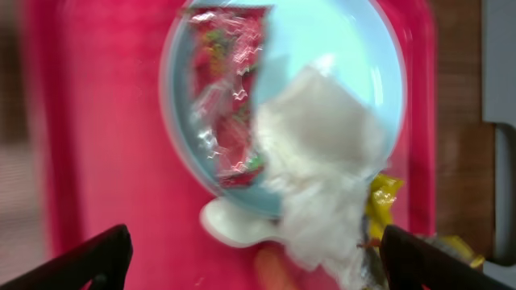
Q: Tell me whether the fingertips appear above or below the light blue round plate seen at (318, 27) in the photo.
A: Below.
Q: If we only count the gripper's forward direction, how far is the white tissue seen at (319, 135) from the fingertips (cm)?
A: 7.7 cm.
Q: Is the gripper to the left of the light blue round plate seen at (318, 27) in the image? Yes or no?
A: Yes.
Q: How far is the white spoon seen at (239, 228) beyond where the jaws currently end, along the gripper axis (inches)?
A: 3.0 in.
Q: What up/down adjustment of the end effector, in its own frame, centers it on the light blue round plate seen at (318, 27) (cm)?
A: Up: 6.5 cm.
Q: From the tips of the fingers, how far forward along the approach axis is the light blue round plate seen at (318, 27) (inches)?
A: 6.2 in.
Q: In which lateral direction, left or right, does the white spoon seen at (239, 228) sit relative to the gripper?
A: Left.
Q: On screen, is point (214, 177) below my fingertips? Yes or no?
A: No.
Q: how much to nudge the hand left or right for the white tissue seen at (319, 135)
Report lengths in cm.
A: Right: 3.8 cm.
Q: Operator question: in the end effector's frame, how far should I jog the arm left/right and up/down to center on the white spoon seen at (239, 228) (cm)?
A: Left: 1.3 cm, down: 6.8 cm.
